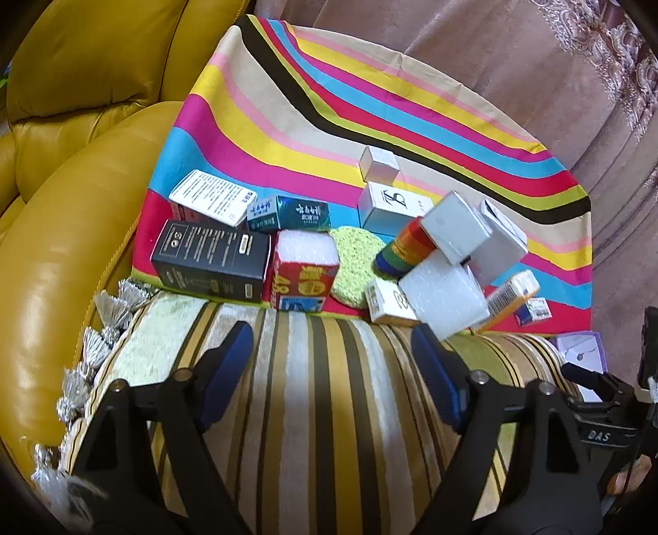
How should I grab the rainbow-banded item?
Grip it gently around its sides and lift slowly, since it's wedged against white boxes.

What is the depth value of the red box near [304, 271] in cm?
15.6 centimetres

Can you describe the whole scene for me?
A bunch of small boxes and a few other items are piled on a brightly striped cloth, with a brown-and-cream striped fabric in front. A yellow padded seat is on the left and a mauve curtain hangs behind. Two dark gripper fingers with blue pads reach in from the bottom.

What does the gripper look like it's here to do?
Probably picking up or sorting the small items, though nothing is in its grip yet.

